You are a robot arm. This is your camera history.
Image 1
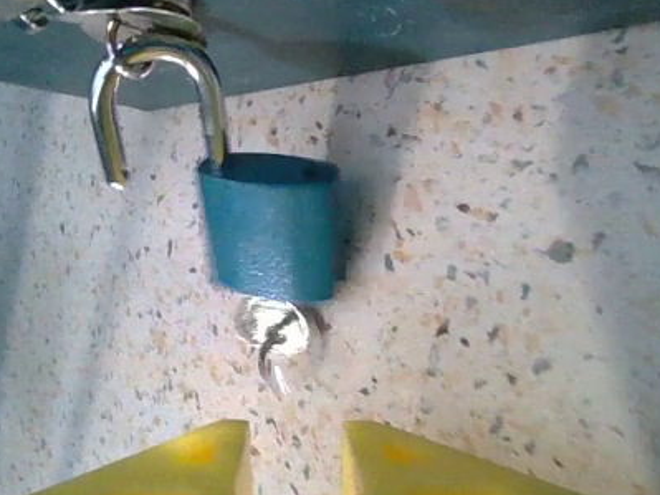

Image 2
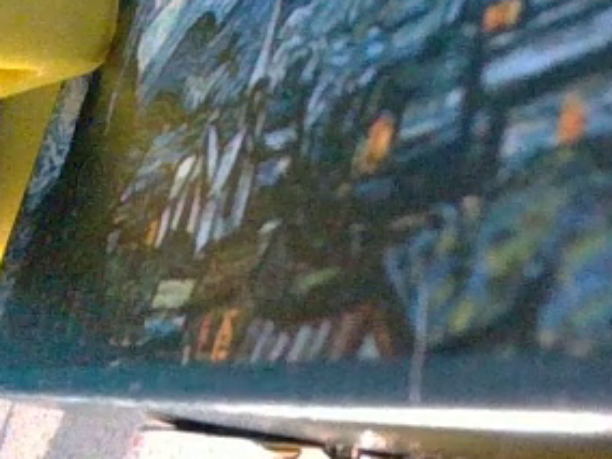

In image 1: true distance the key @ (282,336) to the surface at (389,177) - 40 mm.
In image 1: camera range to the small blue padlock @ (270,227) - 107 mm.
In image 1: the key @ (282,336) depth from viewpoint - 132 mm.
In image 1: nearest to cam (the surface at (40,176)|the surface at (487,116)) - The surface at (487,116).
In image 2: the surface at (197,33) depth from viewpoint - 93 mm.
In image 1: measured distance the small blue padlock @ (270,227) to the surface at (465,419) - 43 mm.
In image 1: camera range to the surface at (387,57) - 108 mm.
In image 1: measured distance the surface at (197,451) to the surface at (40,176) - 188 mm.
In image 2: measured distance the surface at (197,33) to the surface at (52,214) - 43 mm.
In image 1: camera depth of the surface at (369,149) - 118 mm.
